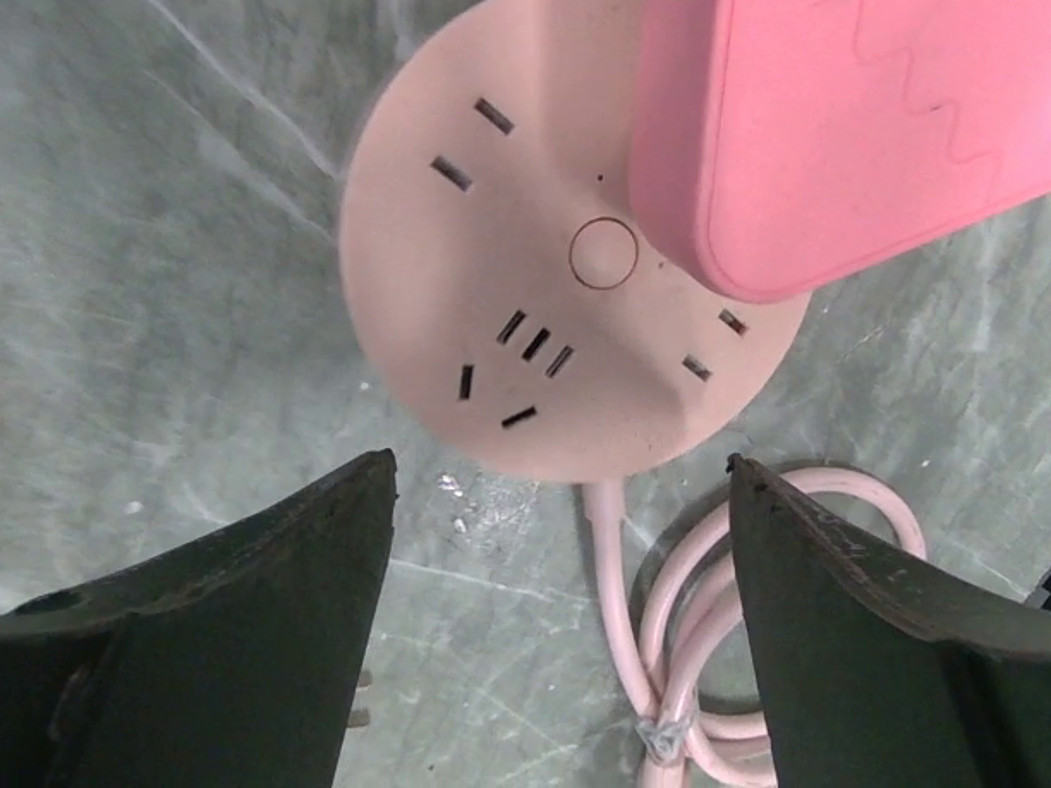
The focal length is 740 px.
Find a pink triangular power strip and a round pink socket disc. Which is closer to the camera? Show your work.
Pink triangular power strip: pixel (878, 100), depth ≈ 10.7 cm
Round pink socket disc: pixel (553, 349), depth ≈ 15.1 cm
Compare the depths: 10.7 < 15.1
Answer: pink triangular power strip
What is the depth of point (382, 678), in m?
0.20
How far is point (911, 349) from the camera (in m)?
0.21
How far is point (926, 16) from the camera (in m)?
0.10
